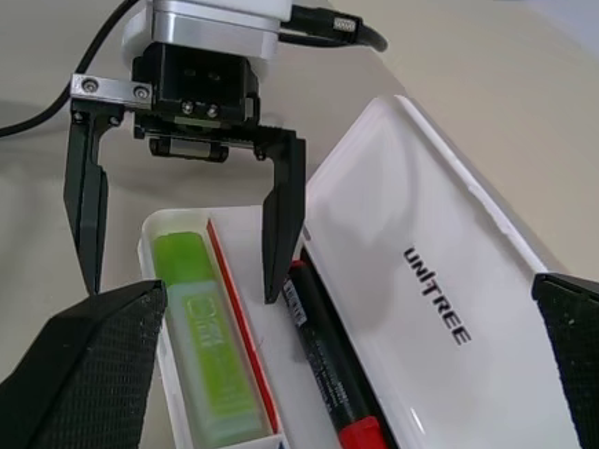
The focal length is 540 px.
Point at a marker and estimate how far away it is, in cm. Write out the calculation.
Location: (358, 427)
Edge pixels: (321, 392), (355, 379)
Span in pixels = √((355 - 321)² + (392 - 379)²) = 36 px
Physical span ≈ 1.6 cm
Distance = focal length · physical span / span in pixels = 540 · 1.6 / 36 = 24.0 cm
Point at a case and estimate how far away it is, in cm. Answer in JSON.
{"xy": [424, 266], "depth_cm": 24.0}
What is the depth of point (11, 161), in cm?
32.0
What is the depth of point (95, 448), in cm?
6.9
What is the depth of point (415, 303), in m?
0.241
